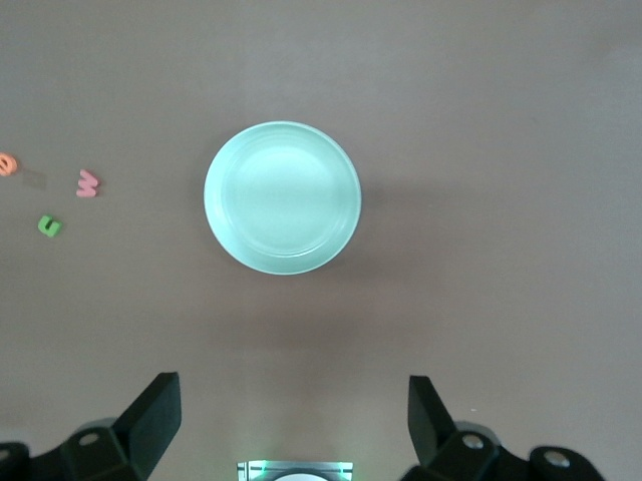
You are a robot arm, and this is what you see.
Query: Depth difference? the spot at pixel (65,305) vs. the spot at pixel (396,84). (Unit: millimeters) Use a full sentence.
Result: The additional distance from the camera to the spot at pixel (65,305), beyond the spot at pixel (396,84), is 87 millimeters.
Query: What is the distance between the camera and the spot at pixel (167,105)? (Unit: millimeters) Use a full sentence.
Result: The camera is separated from the spot at pixel (167,105) by 483 millimeters.
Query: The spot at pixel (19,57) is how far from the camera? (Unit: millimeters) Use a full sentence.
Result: From the viewpoint of this photo, the spot at pixel (19,57) is 466 millimeters away.
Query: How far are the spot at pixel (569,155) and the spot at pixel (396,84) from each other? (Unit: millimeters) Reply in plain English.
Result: Straight-line distance, the spot at pixel (569,155) to the spot at pixel (396,84): 247 millimeters.
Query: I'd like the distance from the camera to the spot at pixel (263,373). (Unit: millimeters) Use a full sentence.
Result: The depth of the spot at pixel (263,373) is 598 millimeters.
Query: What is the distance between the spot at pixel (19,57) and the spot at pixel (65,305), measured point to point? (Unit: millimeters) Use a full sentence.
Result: The distance of the spot at pixel (19,57) from the spot at pixel (65,305) is about 331 millimeters.
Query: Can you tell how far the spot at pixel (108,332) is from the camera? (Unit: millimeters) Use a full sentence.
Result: Looking through the camera, the spot at pixel (108,332) is about 578 millimeters away.
